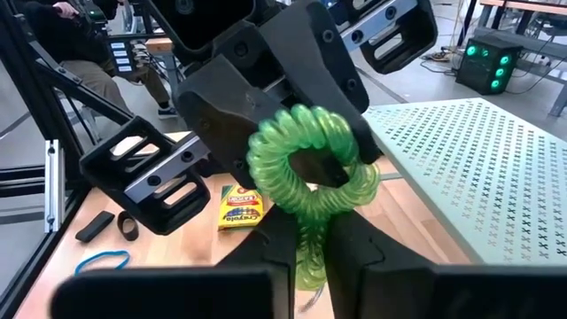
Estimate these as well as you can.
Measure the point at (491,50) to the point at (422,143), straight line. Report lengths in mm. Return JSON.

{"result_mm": 3306}

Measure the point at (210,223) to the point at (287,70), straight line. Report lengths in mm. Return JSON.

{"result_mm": 407}

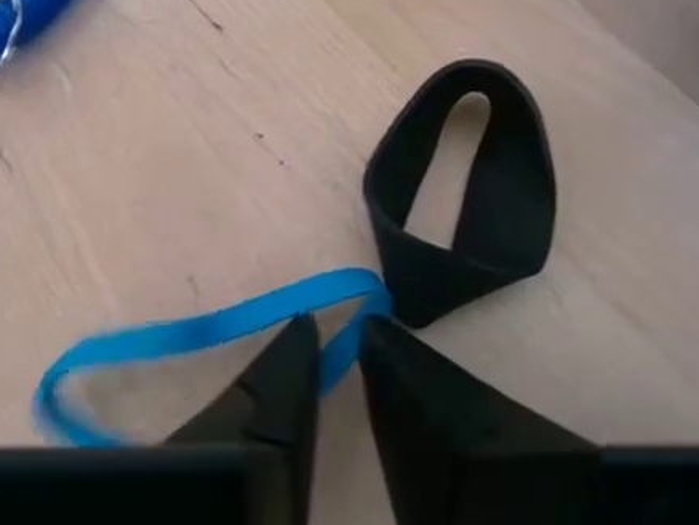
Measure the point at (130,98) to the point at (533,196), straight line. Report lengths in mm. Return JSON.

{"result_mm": 93}

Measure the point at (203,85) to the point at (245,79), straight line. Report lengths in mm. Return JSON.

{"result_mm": 10}

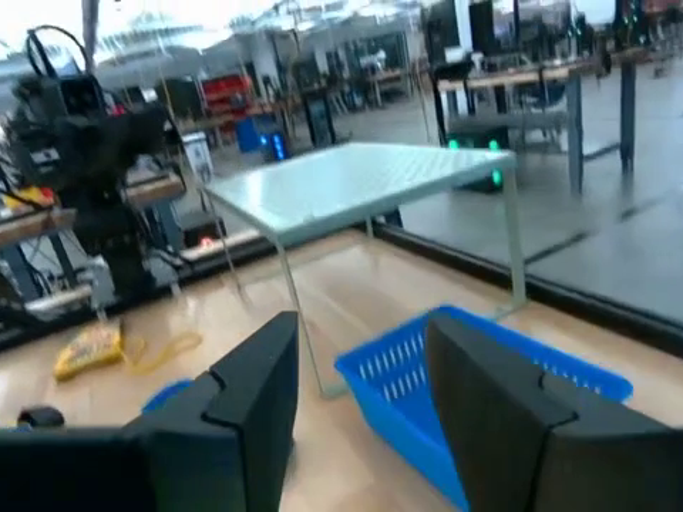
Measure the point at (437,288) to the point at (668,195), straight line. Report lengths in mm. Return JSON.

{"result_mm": 2999}

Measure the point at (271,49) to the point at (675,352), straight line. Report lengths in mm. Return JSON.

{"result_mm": 4340}

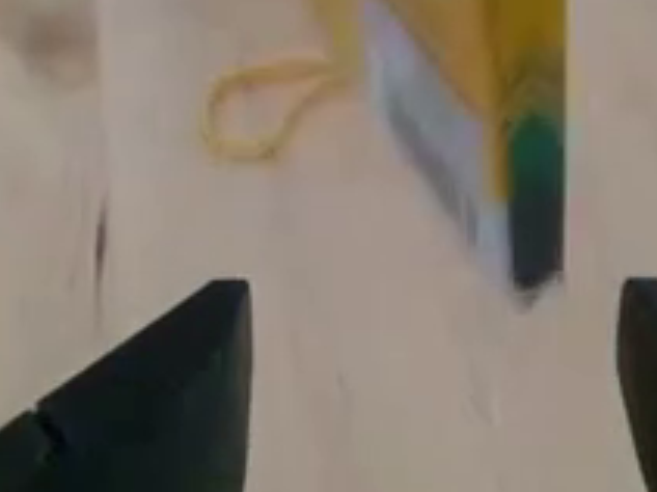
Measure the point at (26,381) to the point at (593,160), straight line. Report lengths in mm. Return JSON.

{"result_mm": 197}

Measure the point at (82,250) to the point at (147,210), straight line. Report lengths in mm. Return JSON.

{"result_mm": 24}

